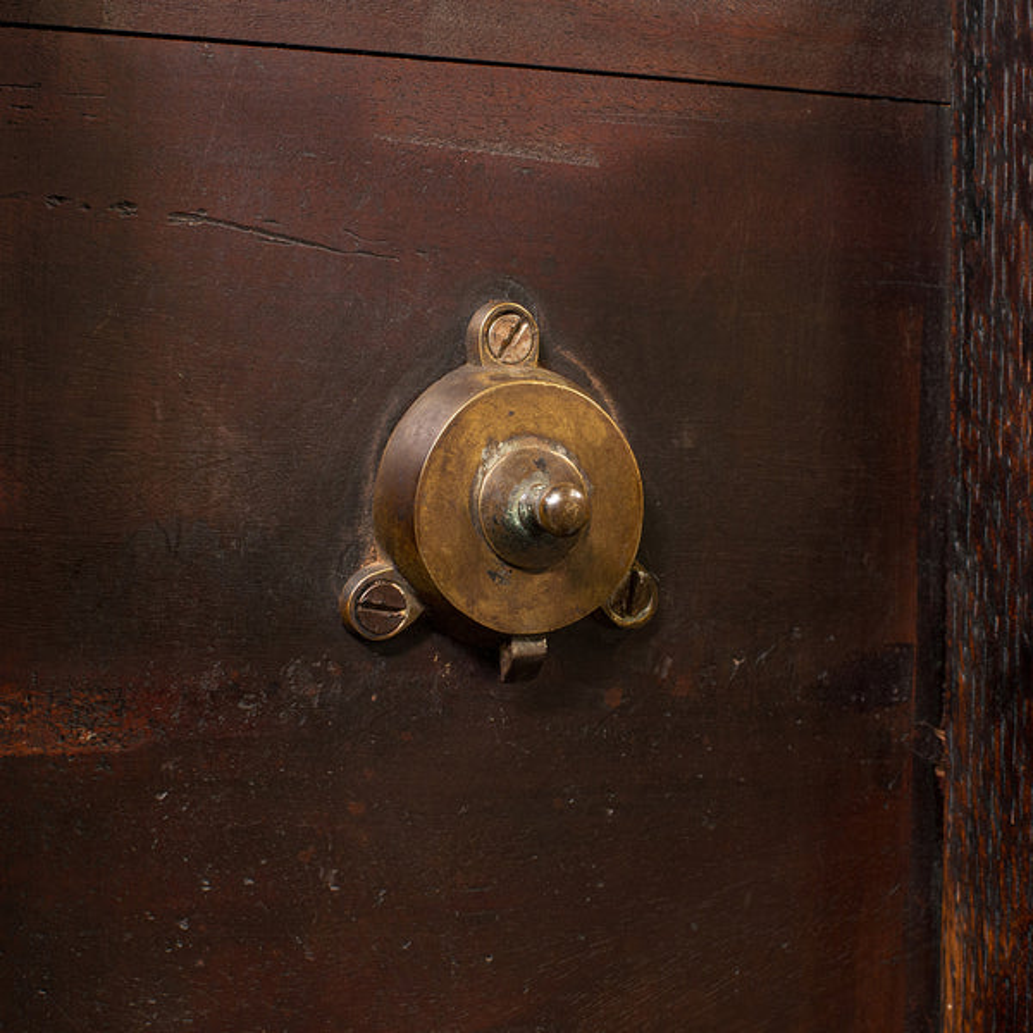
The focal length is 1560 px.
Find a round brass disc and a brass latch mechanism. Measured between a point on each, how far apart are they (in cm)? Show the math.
Round brass disc: at (462, 515), depth ≈ 23.8 cm
Brass latch mechanism: at (503, 505), depth ≈ 23.6 cm
Offset across the image ≈ 0.7 cm
Depth offset = 23.8 − 23.6 = 0.2 cm
Straight-line distance = √(offset across the image² + depth offset²) = √(0.7² + 0.2²) = 0.7 cm
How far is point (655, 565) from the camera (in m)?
0.26
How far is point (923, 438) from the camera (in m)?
0.28
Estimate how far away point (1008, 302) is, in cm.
26.6
